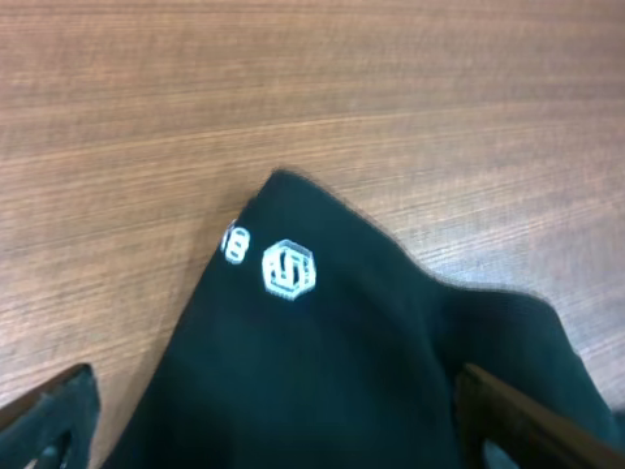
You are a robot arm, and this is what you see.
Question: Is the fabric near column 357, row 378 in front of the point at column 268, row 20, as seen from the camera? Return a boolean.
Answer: true

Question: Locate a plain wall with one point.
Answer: I can't find the plain wall in this picture.

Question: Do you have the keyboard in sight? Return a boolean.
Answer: false

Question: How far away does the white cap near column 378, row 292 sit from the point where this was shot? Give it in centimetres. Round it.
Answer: This image doesn't seem to have a white cap in it.

